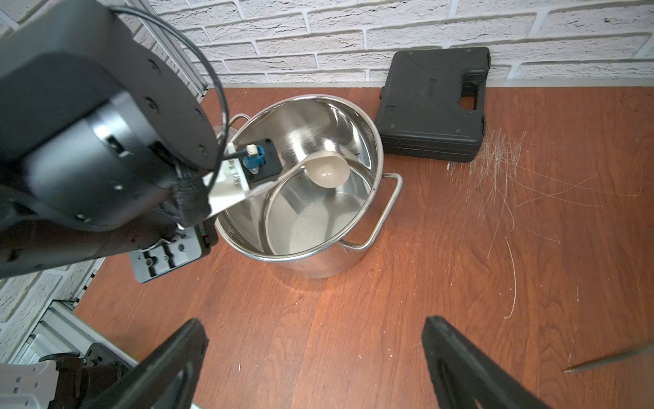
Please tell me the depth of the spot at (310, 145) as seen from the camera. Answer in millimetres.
I'd estimate 468 millimeters.
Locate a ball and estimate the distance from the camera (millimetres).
This image doesn't seem to have a ball in it.
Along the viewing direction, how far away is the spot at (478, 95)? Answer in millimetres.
Estimated at 445 millimeters.
